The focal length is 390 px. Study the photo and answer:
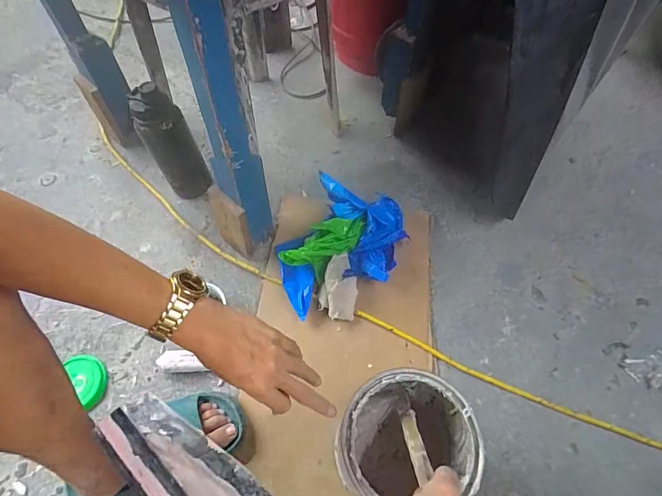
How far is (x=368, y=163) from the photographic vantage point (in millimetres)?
944

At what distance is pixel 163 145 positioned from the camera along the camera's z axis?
0.751 metres

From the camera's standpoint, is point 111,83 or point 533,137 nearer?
point 533,137

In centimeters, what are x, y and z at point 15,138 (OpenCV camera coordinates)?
(-78.1, -27.1, 97.8)

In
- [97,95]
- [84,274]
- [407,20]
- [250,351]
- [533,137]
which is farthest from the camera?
[97,95]

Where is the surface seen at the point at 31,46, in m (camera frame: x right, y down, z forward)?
(-0.888, -0.598, 1.168)

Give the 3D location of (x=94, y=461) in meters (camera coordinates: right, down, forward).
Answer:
(-0.289, 0.261, 0.482)

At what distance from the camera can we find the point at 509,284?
0.781 metres

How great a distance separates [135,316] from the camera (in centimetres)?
34.5

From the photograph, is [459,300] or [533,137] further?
[459,300]

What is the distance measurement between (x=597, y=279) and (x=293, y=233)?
62.8cm

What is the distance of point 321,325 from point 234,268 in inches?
8.21

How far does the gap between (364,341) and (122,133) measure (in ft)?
2.362

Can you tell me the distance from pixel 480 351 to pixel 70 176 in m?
0.971

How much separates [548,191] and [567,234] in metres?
0.113

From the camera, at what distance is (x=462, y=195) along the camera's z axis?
0.872 meters

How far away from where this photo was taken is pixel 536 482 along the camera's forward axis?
24.40 inches

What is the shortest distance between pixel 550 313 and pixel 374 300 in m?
0.338

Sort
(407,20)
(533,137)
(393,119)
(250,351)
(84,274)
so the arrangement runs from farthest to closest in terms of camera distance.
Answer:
1. (393,119)
2. (407,20)
3. (533,137)
4. (250,351)
5. (84,274)

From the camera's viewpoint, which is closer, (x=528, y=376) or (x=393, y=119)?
(x=528, y=376)

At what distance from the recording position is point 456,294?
2.530 ft

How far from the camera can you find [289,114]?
1014mm

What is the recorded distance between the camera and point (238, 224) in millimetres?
692
